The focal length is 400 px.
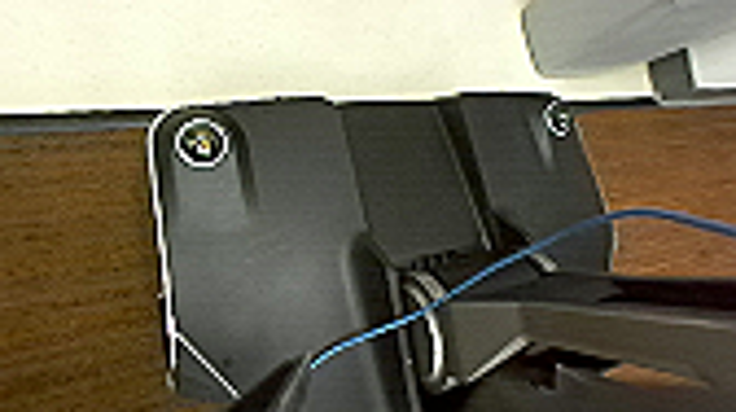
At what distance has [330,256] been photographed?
457 mm

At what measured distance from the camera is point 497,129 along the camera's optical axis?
59.7 cm

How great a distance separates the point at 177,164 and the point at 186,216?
0.06m

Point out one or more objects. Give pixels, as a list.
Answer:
- thin blue cable (484, 273)

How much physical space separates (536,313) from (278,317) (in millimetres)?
259

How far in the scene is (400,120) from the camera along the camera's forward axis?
59.3 cm

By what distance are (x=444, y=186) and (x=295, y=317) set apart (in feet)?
0.92

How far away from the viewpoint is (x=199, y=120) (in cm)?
43.9

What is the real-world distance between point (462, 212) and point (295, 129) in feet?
0.85

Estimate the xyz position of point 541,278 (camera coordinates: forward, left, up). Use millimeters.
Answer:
(396, -172, -72)

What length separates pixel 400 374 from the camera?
1.373 feet

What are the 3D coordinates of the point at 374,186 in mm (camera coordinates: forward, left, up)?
(536, -9, 27)

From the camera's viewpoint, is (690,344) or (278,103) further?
(278,103)

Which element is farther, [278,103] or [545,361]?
[278,103]

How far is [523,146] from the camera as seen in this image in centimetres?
60.7

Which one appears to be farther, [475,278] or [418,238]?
[418,238]

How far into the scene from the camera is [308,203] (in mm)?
467

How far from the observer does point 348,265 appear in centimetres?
45.7
